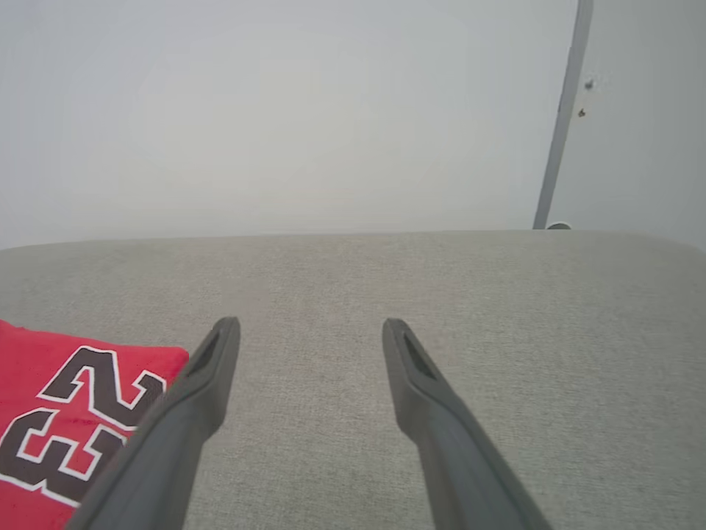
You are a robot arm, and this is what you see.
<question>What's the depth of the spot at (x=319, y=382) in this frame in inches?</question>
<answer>10.3 inches</answer>
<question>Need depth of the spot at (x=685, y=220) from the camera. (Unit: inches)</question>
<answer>26.0 inches</answer>
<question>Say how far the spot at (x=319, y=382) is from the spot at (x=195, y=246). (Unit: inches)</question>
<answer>11.6 inches</answer>
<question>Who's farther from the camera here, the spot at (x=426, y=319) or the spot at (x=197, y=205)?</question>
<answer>the spot at (x=197, y=205)</answer>
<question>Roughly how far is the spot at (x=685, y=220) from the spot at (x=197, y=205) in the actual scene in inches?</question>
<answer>33.6 inches</answer>
